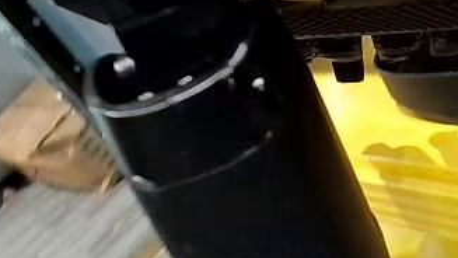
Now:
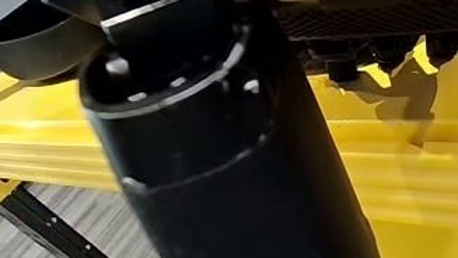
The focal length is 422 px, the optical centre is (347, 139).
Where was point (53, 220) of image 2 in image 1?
hidden
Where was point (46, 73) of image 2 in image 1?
hidden
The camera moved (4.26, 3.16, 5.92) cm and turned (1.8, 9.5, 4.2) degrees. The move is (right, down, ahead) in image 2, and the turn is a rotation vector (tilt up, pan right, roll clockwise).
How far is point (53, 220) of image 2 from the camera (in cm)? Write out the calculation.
Match in image 1: hidden, so can't triangulate
Depth ~ 55.1 cm
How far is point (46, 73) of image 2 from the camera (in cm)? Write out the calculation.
Match in image 1: hidden, so can't triangulate
Depth ~ 37.1 cm
